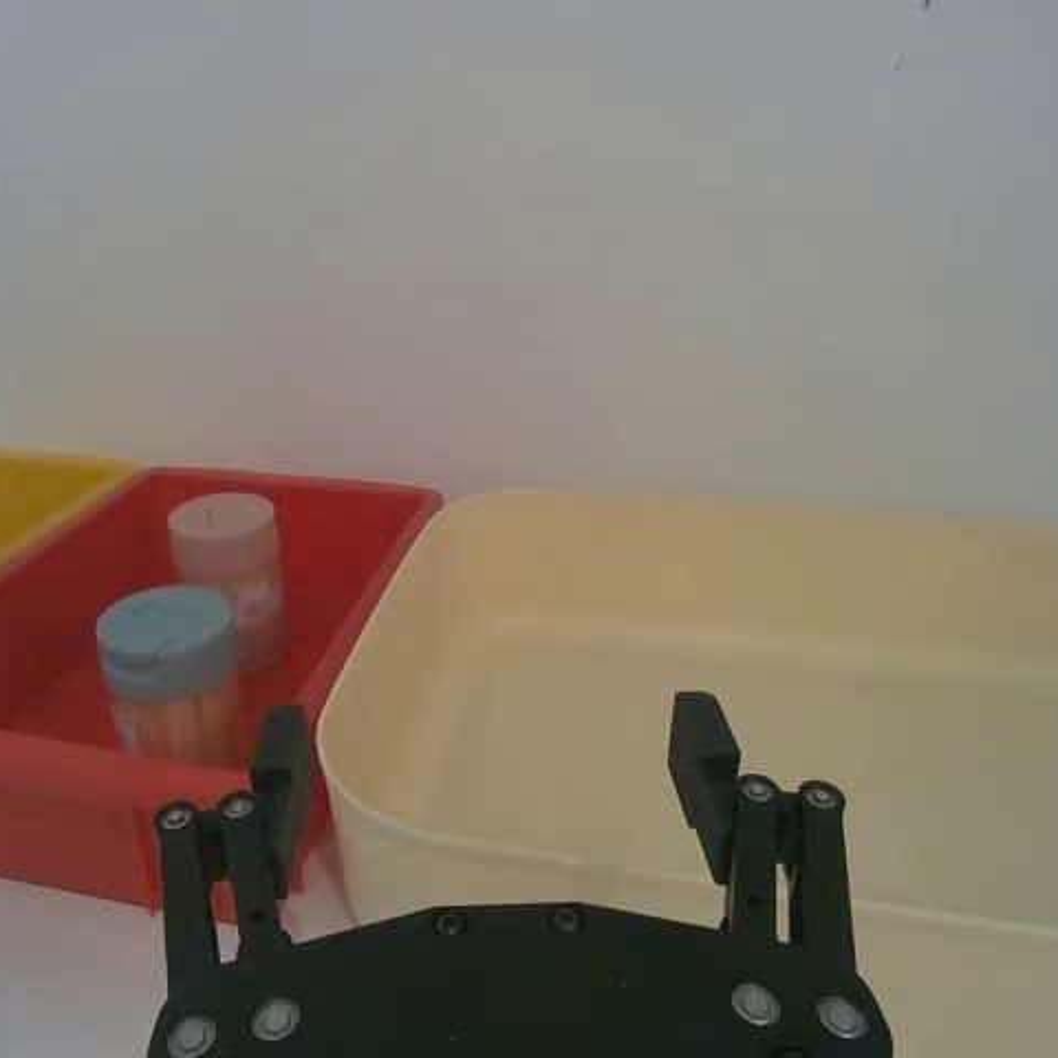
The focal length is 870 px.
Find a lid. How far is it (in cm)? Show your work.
Pixel: (168, 638)
Opposite edges: (102, 652), (235, 633)
Span in pixels = sqrt((235 - 102)^2 + (652 - 633)^2) = 134 px
True span: about 4.6 cm
Depth = focal length * true span / span in pixels = 870 * 4.6 / 134 = 29.9 cm
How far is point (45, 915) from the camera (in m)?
0.303
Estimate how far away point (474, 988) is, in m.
0.103
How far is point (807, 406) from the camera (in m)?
0.466
